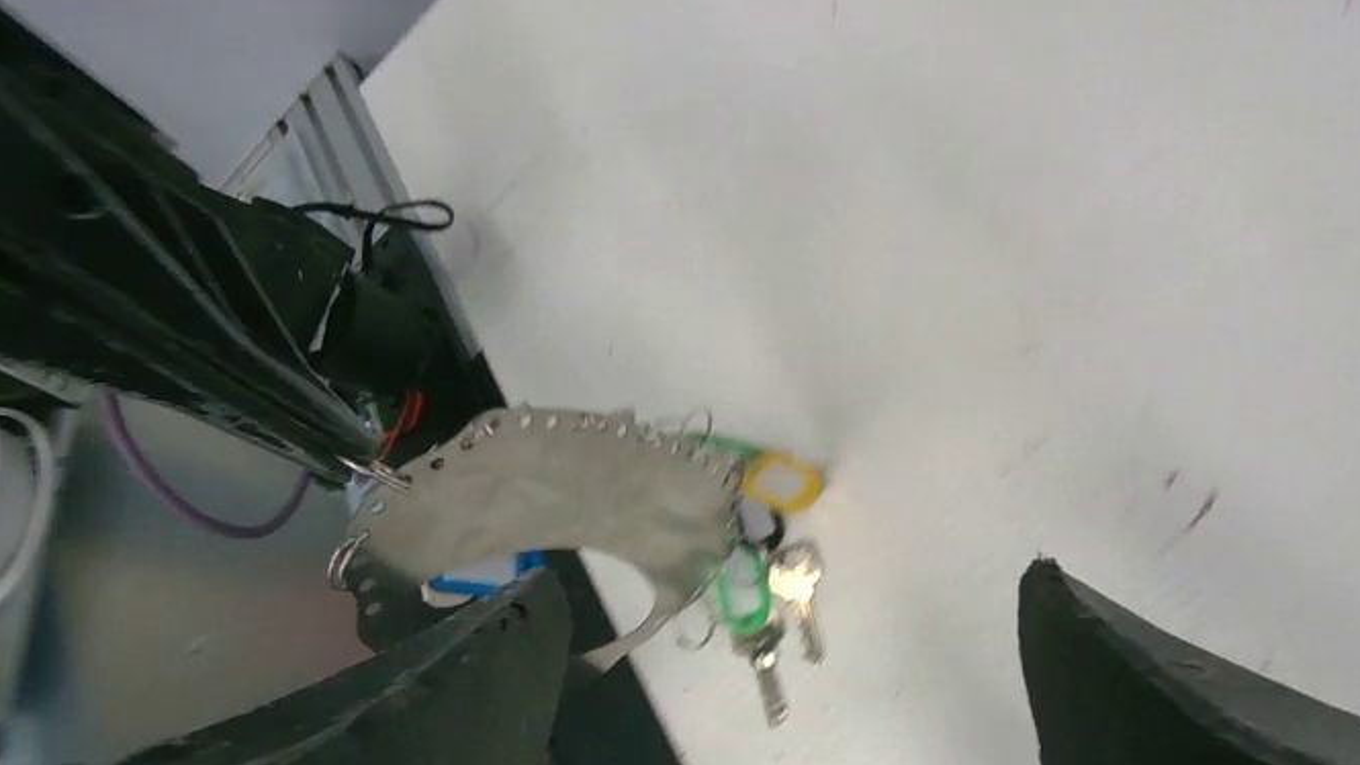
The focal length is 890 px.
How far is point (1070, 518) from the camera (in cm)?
33.7
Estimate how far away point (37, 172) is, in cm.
15.9
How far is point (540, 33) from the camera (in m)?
0.570
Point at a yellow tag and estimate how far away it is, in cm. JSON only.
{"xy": [782, 481], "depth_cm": 39.3}
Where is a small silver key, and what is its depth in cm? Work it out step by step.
Location: (757, 645)
Endpoints: (756, 634), (788, 707)
Apparent size = sqrt((788 - 756)^2 + (707 - 634)^2) = 80 px
Real size: about 3.4 cm
Depth = focal length * real size / apparent size = 890 * 3.4 / 80 = 37.8 cm
